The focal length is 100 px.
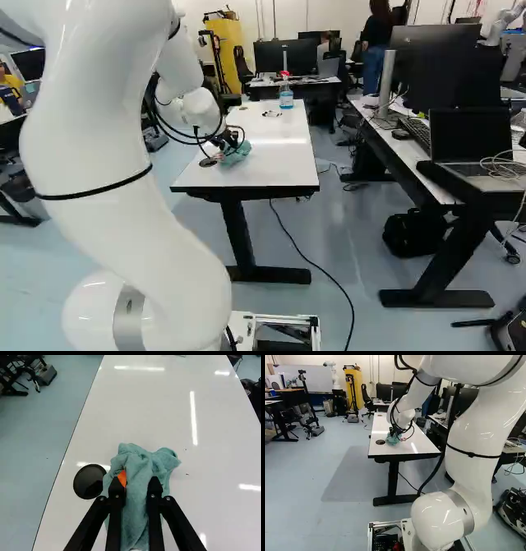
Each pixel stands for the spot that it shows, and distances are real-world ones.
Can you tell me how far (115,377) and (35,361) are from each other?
8.442ft

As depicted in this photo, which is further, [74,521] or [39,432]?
[39,432]

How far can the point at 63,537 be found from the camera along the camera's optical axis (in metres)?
0.203

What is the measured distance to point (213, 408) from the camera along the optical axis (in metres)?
0.328

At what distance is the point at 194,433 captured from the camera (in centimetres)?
29.4

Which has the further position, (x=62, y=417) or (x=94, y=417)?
(x=62, y=417)

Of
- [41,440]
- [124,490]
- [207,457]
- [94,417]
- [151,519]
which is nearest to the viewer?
[151,519]

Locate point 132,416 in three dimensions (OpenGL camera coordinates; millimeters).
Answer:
(-5, 134, -325)

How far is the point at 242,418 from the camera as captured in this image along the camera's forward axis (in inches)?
12.21

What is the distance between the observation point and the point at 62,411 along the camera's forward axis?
1383 millimetres

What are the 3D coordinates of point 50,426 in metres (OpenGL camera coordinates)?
(-1.133, 0.412, -1.303)

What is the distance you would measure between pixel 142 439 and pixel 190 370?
0.401 metres

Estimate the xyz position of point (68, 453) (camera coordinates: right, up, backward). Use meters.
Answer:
(-0.189, 0.008, -0.279)

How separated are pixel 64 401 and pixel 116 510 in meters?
1.929

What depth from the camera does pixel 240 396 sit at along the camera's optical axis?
1.136ft

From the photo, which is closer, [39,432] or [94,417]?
[94,417]

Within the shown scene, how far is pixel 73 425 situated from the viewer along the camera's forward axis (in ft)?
4.214

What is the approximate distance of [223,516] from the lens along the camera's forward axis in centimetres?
21.3

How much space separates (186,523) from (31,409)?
2.239 metres

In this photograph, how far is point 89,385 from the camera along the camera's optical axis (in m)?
1.552

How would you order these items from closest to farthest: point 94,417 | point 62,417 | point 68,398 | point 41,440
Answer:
point 94,417 → point 41,440 → point 62,417 → point 68,398

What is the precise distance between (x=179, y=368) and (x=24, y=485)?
1675 millimetres

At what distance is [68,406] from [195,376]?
64.78 inches
